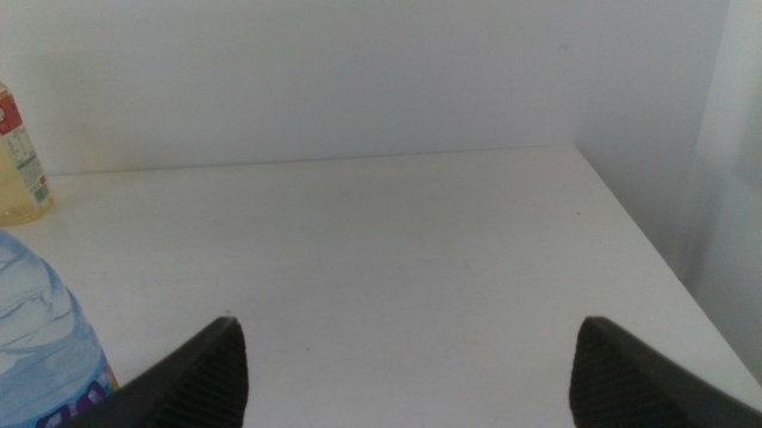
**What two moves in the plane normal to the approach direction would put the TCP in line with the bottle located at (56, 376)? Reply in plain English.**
Adjust 5.9 inches to the left and 3.0 inches down.

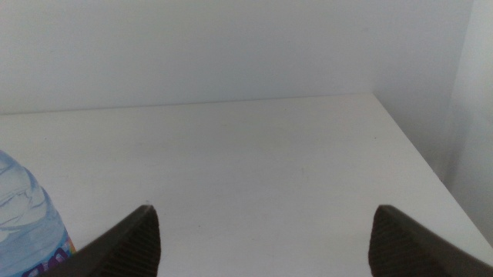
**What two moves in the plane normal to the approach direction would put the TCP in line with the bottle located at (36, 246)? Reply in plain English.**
Adjust 5.8 inches to the left and 3.1 inches down.

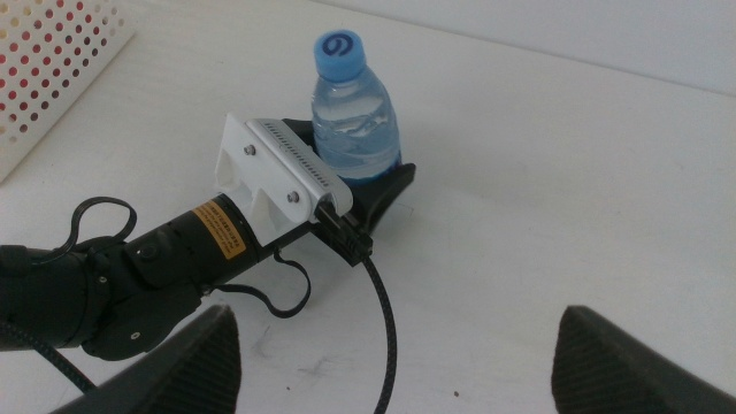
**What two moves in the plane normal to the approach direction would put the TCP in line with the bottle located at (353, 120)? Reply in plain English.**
Adjust 0.6 inches to the left and 0.4 inches up.

